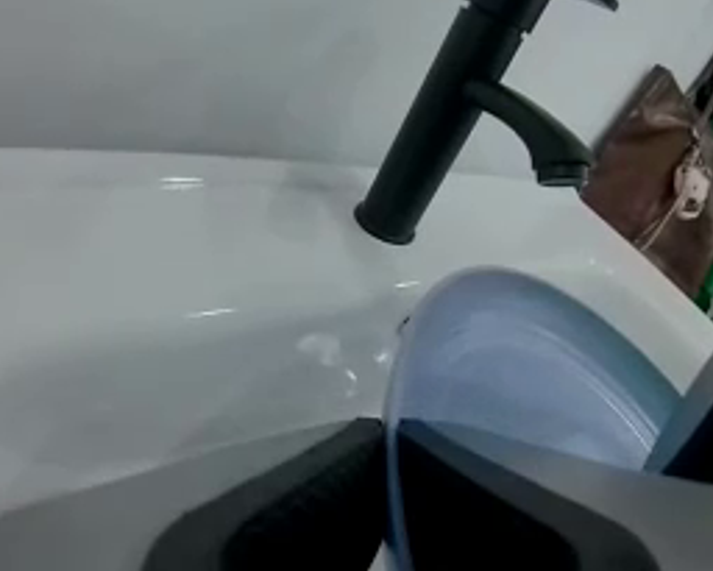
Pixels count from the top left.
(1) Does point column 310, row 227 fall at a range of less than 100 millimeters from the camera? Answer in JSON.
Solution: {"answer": false}
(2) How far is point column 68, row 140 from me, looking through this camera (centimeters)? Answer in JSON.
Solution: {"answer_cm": 22.8}
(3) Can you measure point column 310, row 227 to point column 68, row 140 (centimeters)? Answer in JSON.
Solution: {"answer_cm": 16.5}
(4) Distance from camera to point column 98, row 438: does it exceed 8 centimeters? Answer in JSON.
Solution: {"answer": true}
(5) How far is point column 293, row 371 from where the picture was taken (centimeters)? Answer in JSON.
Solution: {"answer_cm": 20.8}
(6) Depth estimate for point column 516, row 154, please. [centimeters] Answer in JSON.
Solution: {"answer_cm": 43.3}
